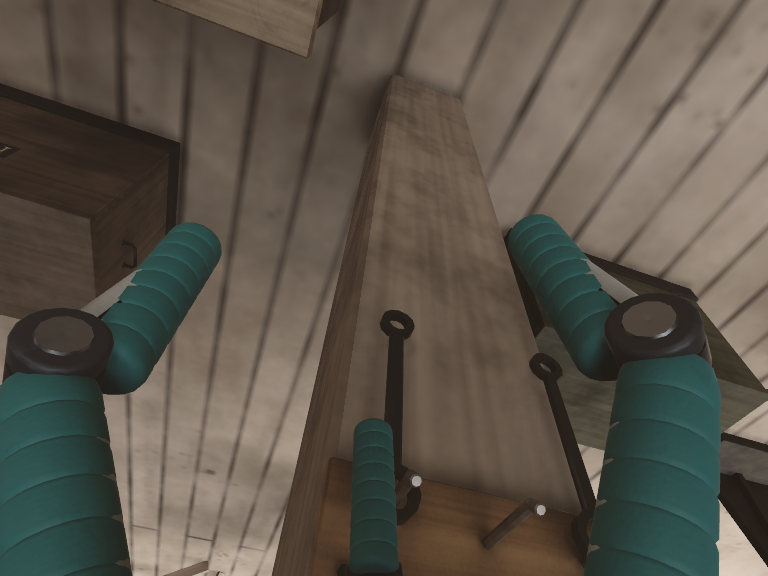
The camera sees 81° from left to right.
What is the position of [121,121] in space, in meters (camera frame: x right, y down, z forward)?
(-0.899, -0.570, 1.528)

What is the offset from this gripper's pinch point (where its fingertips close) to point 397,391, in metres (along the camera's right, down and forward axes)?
(0.015, 0.073, 0.230)

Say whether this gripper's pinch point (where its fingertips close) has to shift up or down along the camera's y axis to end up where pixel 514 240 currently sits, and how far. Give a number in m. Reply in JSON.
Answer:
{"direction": "up", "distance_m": 0.023}

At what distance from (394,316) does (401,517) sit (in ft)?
0.626

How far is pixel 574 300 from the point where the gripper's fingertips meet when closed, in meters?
0.061

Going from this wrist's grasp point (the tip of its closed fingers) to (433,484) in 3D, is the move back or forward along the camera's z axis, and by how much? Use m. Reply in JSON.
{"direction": "forward", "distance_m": 0.207}

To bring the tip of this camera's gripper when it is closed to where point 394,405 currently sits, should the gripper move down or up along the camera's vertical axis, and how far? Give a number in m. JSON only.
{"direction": "down", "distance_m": 0.081}

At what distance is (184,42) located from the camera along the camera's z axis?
1370mm

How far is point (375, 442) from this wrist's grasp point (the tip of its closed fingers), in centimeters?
4.5

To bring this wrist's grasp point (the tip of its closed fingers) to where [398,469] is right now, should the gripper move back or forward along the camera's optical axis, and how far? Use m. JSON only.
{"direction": "forward", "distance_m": 0.176}

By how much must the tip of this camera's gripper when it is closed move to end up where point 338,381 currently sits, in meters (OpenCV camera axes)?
(-0.037, 0.075, 0.282)

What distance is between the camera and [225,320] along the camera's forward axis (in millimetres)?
2069

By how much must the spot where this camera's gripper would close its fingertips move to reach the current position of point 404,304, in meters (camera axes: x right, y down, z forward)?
(0.028, 0.009, 0.390)

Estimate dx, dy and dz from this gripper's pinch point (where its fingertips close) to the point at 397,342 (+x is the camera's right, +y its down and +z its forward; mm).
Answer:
(17, 39, 274)

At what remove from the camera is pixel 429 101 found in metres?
1.274

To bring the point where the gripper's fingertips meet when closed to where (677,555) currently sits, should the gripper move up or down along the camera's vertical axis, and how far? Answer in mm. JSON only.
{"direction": "down", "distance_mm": 20}

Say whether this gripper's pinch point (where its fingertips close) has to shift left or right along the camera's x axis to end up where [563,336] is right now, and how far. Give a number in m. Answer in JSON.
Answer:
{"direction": "right", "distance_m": 0.039}

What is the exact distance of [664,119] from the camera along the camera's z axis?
1.436m
